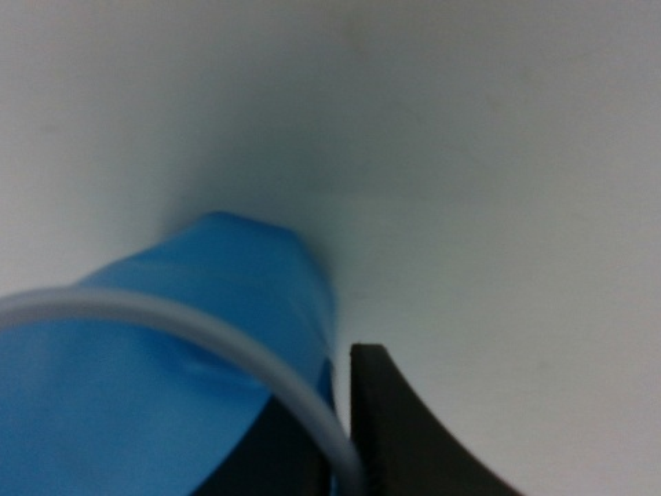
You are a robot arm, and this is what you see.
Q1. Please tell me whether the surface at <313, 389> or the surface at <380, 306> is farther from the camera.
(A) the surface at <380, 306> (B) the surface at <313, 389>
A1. (A)

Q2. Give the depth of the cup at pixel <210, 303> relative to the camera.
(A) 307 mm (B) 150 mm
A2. (B)

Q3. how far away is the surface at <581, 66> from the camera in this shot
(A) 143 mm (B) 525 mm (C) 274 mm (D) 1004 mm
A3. (A)

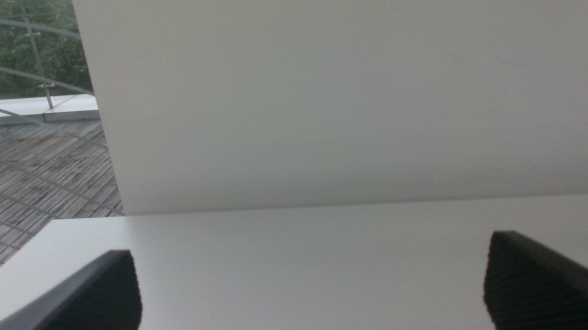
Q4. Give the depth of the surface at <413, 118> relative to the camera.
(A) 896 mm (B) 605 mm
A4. (B)

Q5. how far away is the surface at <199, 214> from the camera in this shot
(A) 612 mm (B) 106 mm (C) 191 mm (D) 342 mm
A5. (A)

